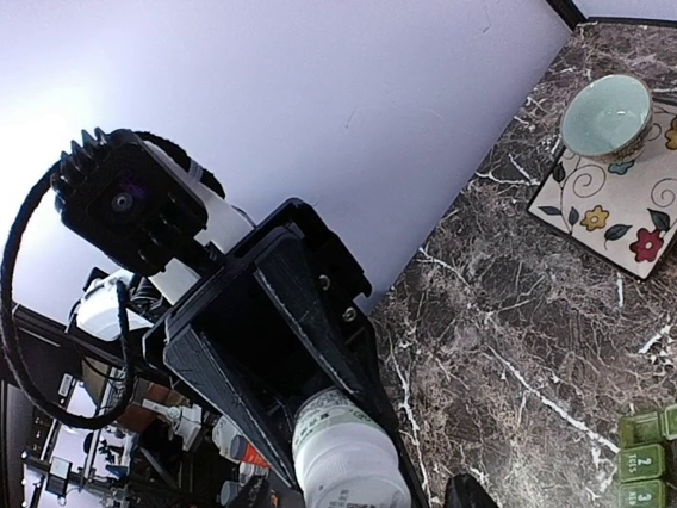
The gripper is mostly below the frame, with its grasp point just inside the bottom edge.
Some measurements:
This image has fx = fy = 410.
**Find the offset of the white bottle at (353, 485) from the fingertip point, expressed in the gripper frame.**
0.002 meters left, then 0.009 meters up, then 0.004 meters back.

**What left-right and up-down translation of the end effector aligns it with the flowered square plate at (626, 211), leaving depth alone?**
0.287 meters right, then 0.000 meters up.

**What's the range from the camera to the flowered square plate?**
0.372 meters.

